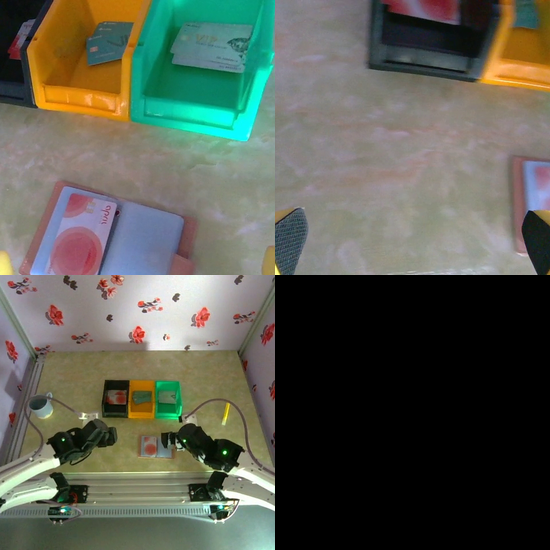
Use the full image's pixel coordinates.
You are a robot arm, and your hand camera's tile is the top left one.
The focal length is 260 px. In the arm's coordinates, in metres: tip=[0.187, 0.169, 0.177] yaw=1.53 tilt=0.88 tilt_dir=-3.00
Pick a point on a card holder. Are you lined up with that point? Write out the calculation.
Card holder: pixel (147, 266)
Where the gripper would land if lowered straight down: (174, 270)
Error right in the image ≈ -0.023 m
Error up in the image ≈ 0.004 m
Image right, in the arm's axes = (cos(yaw), sin(yaw)) = (cos(1.53), sin(1.53)) = (0.041, 0.999)
Image up, in the arm's axes = (-sin(yaw), cos(yaw)) = (-0.999, 0.041)
Move = error right × image right + error up × image up = -0.023 × (0.041, 0.999) + 0.004 × (-0.999, 0.041) = (-0.005, -0.023) m
New position = tip + move = (0.187, 0.169) + (-0.005, -0.023) = (0.182, 0.146) m
Length of the move = √((-0.005)² + (-0.023)²) = 0.024 m
Lined up (within 0.02 m)? 0.024 ≥ 0.02, so no
